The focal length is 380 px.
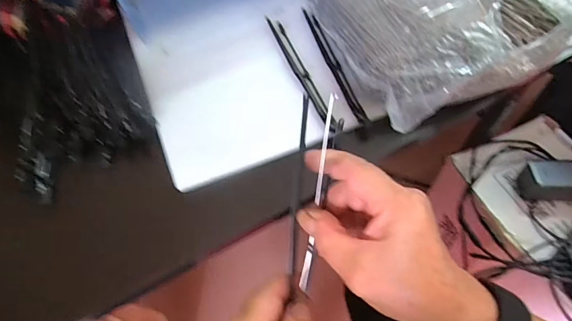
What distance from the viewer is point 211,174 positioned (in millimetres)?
347

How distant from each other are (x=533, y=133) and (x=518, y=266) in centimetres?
32.2

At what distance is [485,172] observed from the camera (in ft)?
2.289

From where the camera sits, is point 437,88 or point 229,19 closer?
point 437,88

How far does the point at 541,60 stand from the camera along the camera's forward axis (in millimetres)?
366

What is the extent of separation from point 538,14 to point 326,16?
20.9 cm

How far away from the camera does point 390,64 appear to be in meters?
0.341

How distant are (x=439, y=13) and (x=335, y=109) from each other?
0.128 m

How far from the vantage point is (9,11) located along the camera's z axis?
0.415 metres

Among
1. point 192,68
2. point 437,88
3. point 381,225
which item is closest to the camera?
point 381,225

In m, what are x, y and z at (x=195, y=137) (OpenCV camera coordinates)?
(-0.088, -0.022, 0.370)

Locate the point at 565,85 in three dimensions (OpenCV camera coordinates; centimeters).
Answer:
(59.7, -15.9, 81.4)

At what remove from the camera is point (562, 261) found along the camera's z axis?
1.882 ft

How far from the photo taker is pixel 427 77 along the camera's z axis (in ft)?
1.061

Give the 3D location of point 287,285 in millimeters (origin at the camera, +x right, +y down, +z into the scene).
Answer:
(1, 86, 261)

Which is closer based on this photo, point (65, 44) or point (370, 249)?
point (370, 249)

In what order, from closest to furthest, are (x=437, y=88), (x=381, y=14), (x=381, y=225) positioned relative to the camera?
(x=381, y=225), (x=437, y=88), (x=381, y=14)

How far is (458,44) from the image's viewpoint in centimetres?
32.5

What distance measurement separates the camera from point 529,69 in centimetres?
36.2

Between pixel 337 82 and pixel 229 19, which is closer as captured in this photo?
pixel 337 82

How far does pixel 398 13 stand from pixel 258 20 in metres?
0.166

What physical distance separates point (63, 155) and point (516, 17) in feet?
1.522

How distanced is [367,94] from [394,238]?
0.188 m
